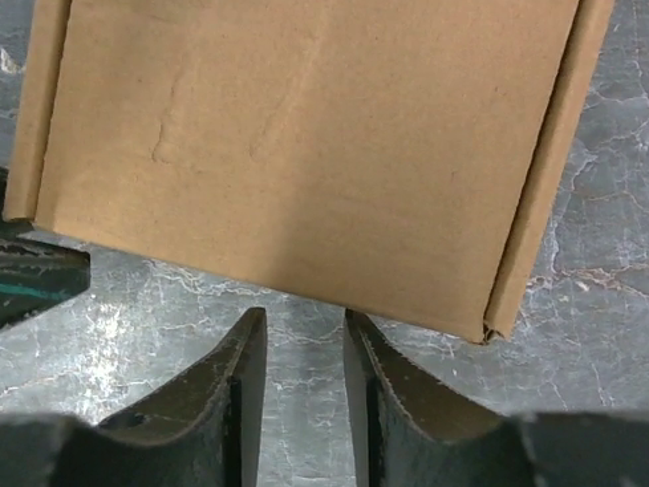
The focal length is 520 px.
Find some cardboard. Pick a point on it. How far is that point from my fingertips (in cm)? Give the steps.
Where the fingertips would meet: at (303, 321), depth ≈ 14.9 cm
Cardboard: at (332, 121), depth ≈ 10.7 cm
Ahead = object depth - fingertip depth = 10.7 - 14.9 = -4.2 cm
Right of the fingertips ≈ 0.7 cm
Down from the fingertips ≈ -4.7 cm
Total distance = √(ahead² + right² + down²) = √((-4.2)² + 0.7² + (-4.7)²) = 6.3 cm
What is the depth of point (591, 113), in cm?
16.4
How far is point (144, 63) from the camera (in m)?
0.106
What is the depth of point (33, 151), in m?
0.107
